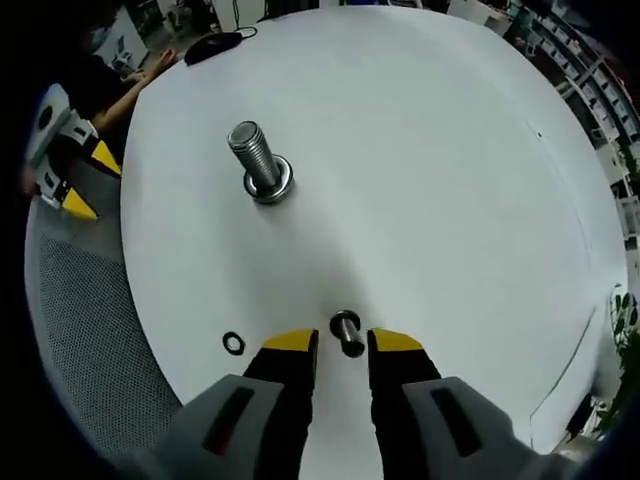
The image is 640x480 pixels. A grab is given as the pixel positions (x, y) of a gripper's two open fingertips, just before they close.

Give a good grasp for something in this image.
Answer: [[232, 181], [287, 147]]

